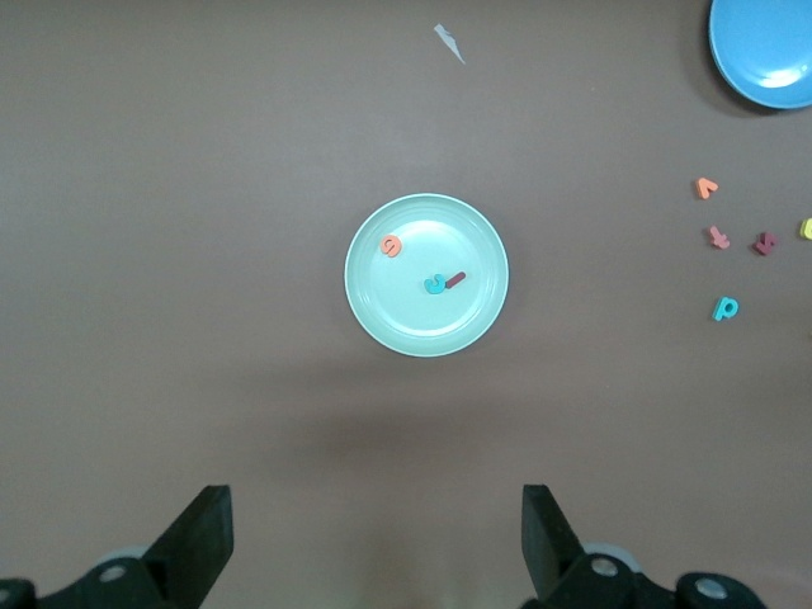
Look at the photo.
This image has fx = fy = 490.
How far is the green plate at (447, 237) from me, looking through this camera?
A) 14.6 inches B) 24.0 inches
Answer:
B
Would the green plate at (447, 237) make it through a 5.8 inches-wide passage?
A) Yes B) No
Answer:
B
